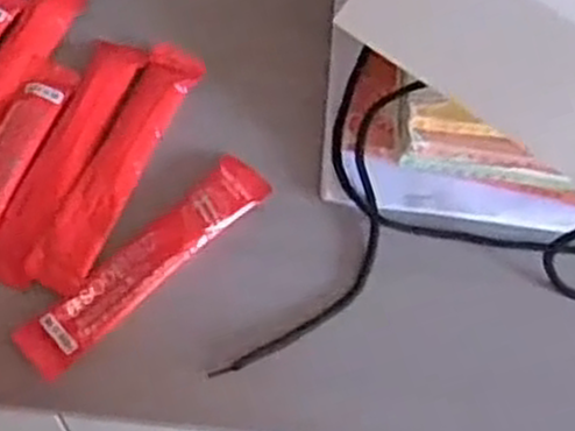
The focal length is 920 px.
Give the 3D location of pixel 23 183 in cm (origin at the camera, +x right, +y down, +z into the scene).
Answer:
(-13.4, -1.6, 45.5)

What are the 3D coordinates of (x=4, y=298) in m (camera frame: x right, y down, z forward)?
(-0.138, 0.041, 0.436)

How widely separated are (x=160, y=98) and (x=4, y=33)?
3.68 inches

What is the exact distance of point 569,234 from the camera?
48.2cm

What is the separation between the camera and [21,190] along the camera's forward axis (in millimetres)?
453

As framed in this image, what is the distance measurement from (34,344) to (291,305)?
0.128m

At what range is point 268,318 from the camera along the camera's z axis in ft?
1.531

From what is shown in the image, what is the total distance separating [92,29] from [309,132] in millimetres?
135

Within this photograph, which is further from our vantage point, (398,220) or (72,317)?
(398,220)

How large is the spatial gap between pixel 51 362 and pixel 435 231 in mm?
202

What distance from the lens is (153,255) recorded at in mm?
454

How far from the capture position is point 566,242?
1.595ft

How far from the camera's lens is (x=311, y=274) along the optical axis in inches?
18.42

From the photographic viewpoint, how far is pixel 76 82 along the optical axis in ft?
1.562

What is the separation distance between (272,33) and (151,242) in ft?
0.484

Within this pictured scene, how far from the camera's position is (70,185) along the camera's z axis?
1.498 ft

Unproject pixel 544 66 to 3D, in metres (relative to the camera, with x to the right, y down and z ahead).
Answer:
(0.117, -0.070, 0.451)

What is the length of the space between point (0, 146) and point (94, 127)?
0.164 ft

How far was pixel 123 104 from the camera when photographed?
0.479m
